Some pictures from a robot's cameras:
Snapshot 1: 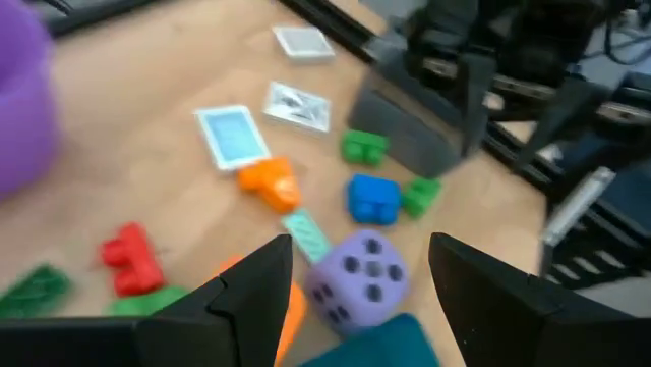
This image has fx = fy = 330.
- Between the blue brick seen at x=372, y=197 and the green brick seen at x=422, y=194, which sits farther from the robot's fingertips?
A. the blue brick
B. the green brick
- B. the green brick
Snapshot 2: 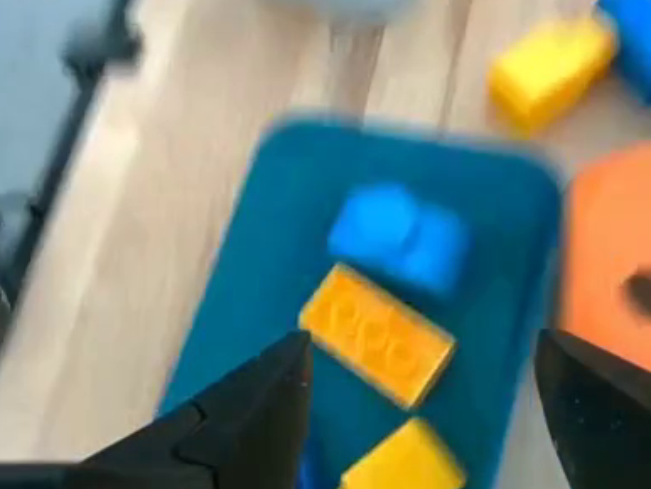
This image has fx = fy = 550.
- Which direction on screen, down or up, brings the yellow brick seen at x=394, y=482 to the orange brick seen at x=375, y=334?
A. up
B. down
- A. up
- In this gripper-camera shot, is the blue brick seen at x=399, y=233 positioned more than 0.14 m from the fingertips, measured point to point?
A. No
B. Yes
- A. No
